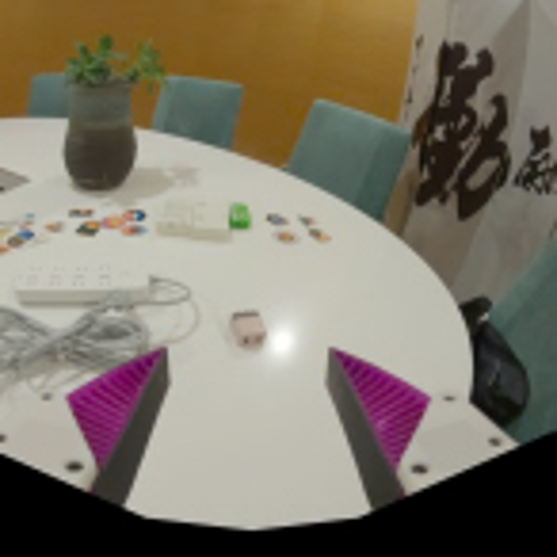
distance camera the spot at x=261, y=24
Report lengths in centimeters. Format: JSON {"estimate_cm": 214.8}
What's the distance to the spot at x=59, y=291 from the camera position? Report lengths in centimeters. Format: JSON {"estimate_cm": 42.3}
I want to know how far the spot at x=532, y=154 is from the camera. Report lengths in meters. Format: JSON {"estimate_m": 1.035}
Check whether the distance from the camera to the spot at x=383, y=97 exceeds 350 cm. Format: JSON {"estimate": false}
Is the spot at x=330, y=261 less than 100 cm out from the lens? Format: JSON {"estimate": true}
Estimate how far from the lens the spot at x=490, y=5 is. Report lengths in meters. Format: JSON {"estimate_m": 0.777}
